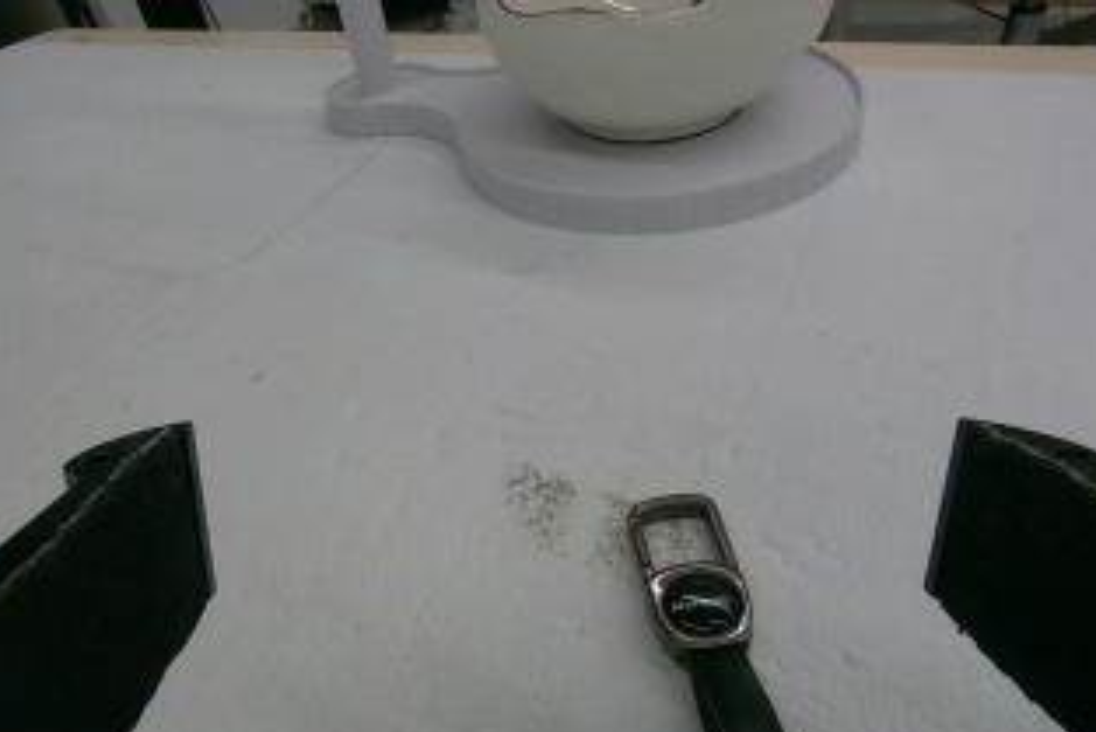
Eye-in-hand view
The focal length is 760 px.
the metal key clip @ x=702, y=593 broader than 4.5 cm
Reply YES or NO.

NO.

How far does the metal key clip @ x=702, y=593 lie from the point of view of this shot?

15.8 cm.

